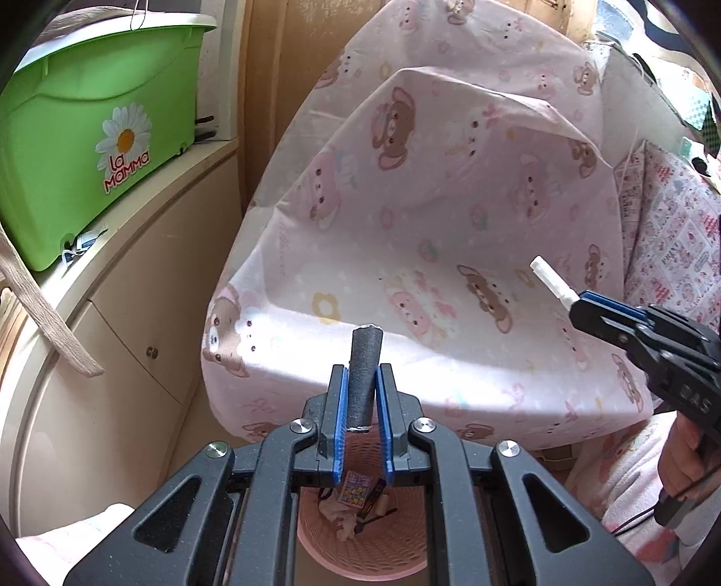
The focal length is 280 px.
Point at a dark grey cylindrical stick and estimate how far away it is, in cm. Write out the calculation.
Location: (362, 378)
Opposite edges: (356, 432), (369, 324)
Size in the image = √((369 - 356)² + (432 - 324)²) = 109 px
Real size ≈ 5.0 cm
Distance from the camera = focal length × real size / size in the image = 280 × 5.0 / 109 = 12.8 cm
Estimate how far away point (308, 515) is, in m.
0.376
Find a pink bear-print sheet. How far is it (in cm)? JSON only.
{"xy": [450, 225], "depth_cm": 31.3}
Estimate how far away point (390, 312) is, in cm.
25.0
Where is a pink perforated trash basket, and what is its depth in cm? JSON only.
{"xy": [405, 536], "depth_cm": 34.9}
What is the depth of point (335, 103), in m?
0.296
